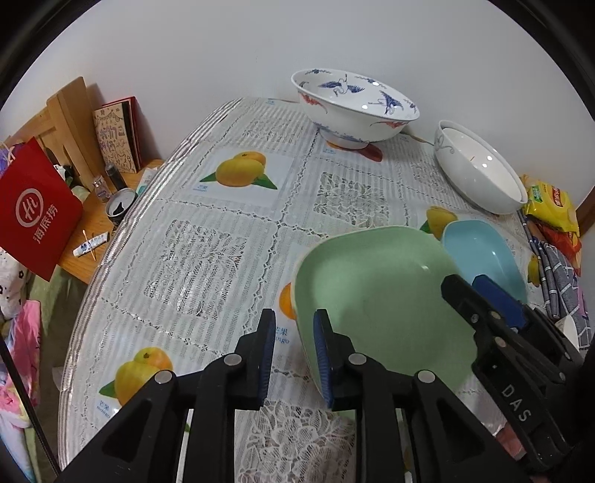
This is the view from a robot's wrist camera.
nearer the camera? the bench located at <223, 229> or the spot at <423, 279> The spot at <423, 279>
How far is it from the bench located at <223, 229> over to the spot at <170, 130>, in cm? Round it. 45 centimetres
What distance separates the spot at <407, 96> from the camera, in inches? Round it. 12 inches
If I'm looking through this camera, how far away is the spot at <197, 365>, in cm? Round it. 15 centimetres
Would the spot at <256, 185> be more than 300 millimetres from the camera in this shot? No
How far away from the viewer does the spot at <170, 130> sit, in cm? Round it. 44 centimetres
